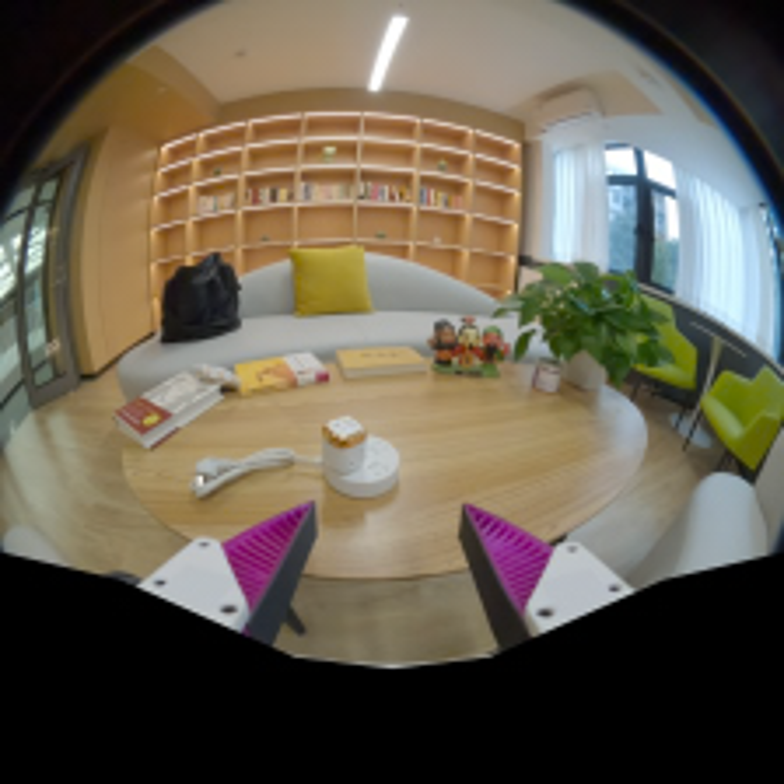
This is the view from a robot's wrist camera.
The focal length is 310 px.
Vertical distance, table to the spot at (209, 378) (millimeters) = 50
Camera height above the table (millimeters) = 286
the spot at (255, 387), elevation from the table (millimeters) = 17
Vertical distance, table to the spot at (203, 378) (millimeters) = 48
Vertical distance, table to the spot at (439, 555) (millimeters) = 0
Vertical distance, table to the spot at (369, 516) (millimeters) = 0
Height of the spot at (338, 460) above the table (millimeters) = 54
